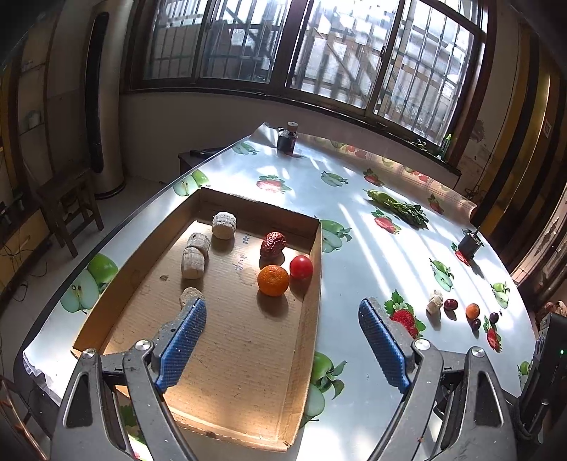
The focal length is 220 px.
Question: Would the small orange at (272, 277) be too wide to fit between fingers spread 7 centimeters apart? Return JSON.
Answer: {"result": false}

Question: Tell me: is the small orange at (272, 277) closer to or farther from the camera than the cardboard tray at (241, 389)? Return JSON.
Answer: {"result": "farther"}

Question: Is the red tomato at (300, 266) closer to the camera than the cardboard tray at (241, 389)? Answer closer if so, farther if not. Return JSON.
Answer: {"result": "farther"}

Question: Based on the photo, is the red tomato at (300, 266) narrow enough to grip with fingers that open to 5 centimeters? Return JSON.
Answer: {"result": true}

Question: Against the red date, is the cardboard tray at (241, 389) farther from or nearer to the camera? Reply farther or closer. Return JSON.
Answer: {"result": "closer"}

